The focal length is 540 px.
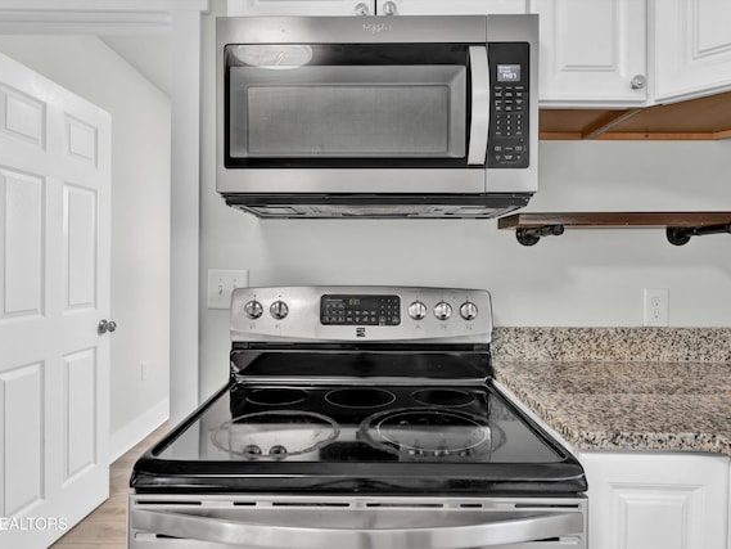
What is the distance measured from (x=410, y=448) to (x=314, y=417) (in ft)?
0.91

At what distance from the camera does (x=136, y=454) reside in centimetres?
333

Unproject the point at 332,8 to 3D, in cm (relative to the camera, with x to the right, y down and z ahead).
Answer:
(-9, -68, 137)

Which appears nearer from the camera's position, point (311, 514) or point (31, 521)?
point (311, 514)

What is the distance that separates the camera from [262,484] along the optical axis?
878mm

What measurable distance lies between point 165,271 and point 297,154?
10.4 ft

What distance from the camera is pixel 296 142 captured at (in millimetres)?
1259

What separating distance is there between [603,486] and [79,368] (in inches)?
83.4

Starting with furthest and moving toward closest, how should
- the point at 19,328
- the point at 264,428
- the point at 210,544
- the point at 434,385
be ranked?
1. the point at 19,328
2. the point at 434,385
3. the point at 264,428
4. the point at 210,544

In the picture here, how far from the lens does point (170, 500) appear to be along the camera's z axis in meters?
0.88

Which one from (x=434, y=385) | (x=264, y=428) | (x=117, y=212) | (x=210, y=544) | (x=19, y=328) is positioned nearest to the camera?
(x=210, y=544)

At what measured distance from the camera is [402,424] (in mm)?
1138

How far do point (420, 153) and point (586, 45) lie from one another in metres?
0.53

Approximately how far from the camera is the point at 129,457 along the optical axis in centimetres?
327

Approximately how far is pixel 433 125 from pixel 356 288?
1.70ft

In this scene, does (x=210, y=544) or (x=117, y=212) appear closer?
(x=210, y=544)

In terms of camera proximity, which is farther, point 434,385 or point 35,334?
point 35,334

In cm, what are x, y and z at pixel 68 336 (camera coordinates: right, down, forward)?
(-122, 25, 220)

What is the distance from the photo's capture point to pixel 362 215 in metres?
1.59

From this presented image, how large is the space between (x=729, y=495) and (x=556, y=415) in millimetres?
298

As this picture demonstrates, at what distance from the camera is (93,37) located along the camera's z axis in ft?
9.69

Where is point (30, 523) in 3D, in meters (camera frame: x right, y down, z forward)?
(-1.25, 0.93, 1.98)

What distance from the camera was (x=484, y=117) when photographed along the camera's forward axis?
48.0 inches
